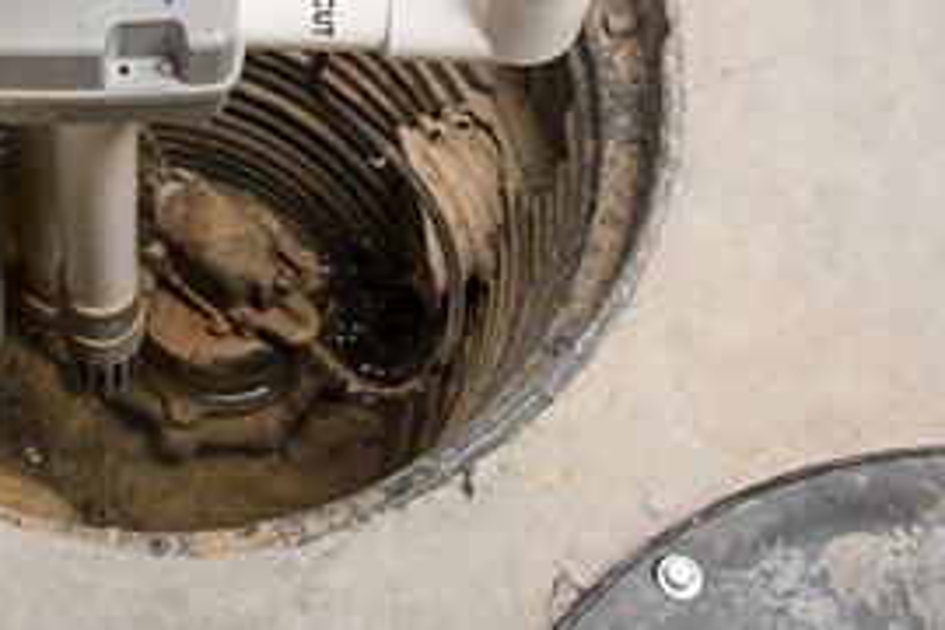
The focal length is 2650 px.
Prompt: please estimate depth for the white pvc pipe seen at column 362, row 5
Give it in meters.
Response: 1.090 meters

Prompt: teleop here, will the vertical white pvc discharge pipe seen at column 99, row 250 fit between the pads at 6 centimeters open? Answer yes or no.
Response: yes

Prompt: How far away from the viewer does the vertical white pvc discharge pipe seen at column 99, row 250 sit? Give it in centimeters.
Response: 132.5 centimeters

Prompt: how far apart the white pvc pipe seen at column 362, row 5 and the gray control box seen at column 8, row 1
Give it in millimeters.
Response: 151 millimeters

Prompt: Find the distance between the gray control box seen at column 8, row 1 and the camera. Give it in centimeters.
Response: 104.1 centimeters

